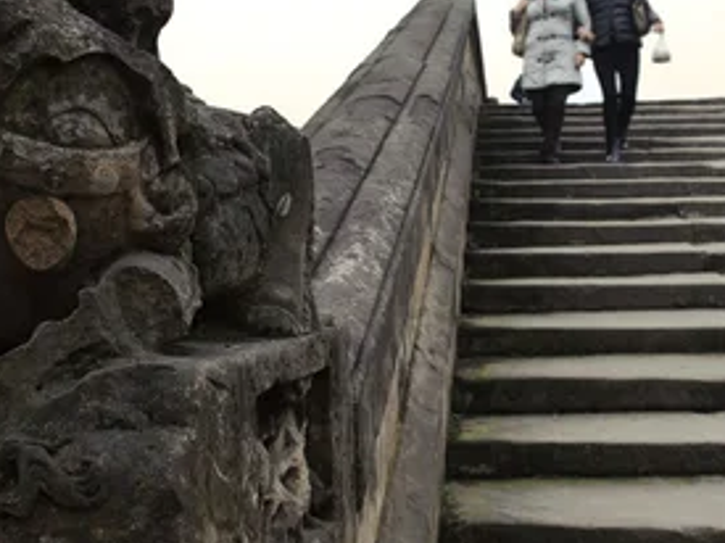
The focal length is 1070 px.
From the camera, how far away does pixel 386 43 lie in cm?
611

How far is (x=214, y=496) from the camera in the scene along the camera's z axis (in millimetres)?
1084

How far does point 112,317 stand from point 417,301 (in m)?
2.39

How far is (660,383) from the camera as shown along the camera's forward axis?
3.65 metres

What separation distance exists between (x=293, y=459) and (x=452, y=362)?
7.17 feet

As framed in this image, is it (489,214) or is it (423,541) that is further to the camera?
(489,214)

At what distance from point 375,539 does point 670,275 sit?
117 inches

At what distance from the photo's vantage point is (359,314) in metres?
2.15

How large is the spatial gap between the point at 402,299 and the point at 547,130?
13.9 ft

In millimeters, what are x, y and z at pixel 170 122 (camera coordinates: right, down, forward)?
(-237, -183, 1346)

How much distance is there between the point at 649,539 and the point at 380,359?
3.32 ft

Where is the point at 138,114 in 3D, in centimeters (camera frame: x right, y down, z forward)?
(-27, -19, 132)

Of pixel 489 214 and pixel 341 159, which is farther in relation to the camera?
pixel 489 214

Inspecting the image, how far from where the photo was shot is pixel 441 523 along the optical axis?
2851mm

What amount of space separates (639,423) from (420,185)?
1.07 metres

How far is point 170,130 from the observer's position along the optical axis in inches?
52.7

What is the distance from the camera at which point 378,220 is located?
281 centimetres

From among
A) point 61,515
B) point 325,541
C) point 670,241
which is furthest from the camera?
point 670,241

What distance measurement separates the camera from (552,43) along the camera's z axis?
21.7 feet

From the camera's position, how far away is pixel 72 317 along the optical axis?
1.14 meters

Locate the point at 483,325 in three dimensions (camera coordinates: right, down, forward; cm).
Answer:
(47, 21, 413)

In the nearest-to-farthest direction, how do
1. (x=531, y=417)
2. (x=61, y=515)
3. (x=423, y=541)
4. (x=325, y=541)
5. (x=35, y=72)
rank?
(x=61, y=515), (x=35, y=72), (x=325, y=541), (x=423, y=541), (x=531, y=417)

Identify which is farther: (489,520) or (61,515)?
(489,520)
